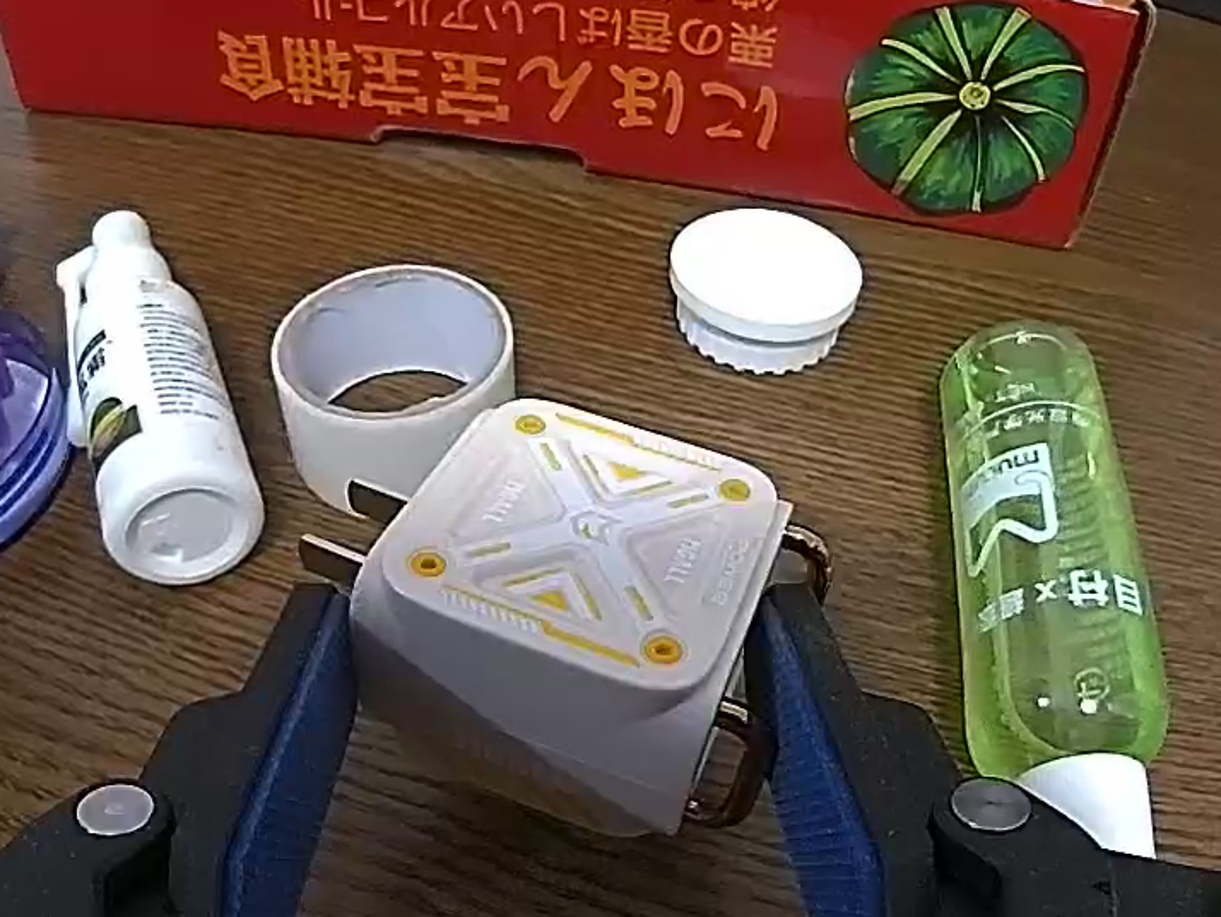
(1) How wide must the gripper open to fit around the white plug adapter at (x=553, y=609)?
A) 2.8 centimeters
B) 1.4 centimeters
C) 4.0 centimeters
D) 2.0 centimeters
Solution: C
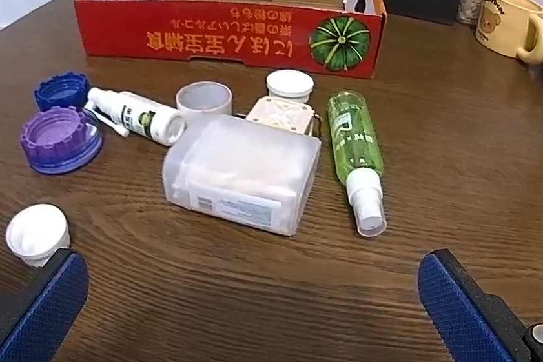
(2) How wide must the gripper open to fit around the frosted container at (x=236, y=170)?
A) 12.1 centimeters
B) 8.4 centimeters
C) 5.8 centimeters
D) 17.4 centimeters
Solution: B
